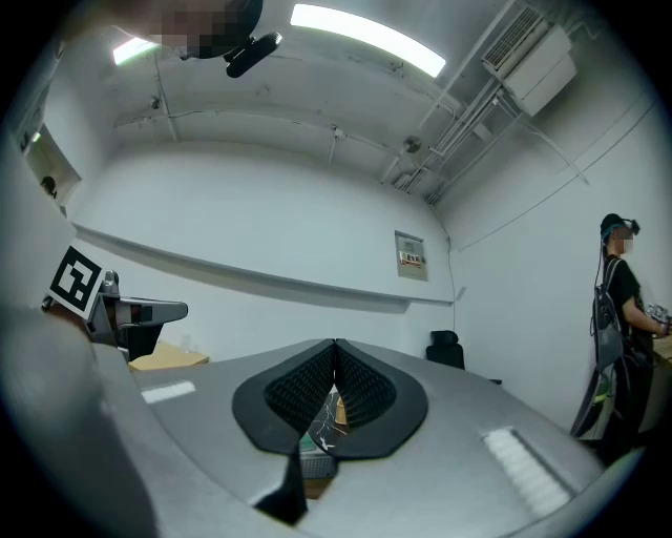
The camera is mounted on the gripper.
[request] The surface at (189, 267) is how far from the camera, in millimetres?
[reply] Around 1062 mm.
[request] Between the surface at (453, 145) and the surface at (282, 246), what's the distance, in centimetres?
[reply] Around 217 cm.
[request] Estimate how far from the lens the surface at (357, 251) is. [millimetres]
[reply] Around 1416 mm.
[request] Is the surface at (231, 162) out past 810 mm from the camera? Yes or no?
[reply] Yes.
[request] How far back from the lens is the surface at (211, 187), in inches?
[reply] Around 48 in.
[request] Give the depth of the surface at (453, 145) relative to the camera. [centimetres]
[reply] Around 133 cm.
